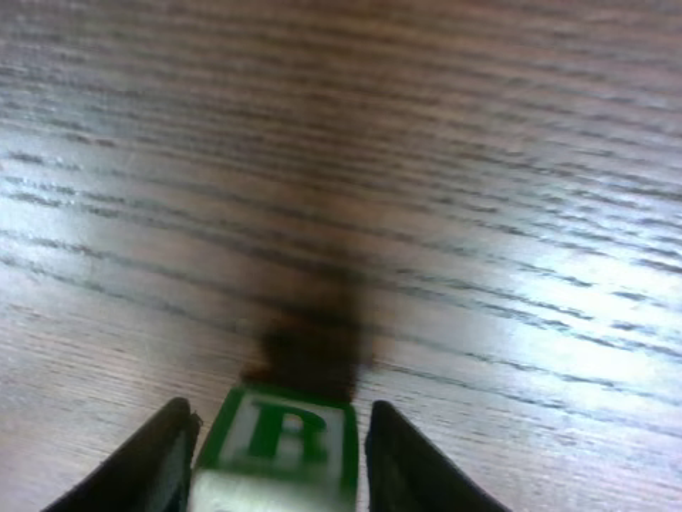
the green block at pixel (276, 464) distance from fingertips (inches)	0.4
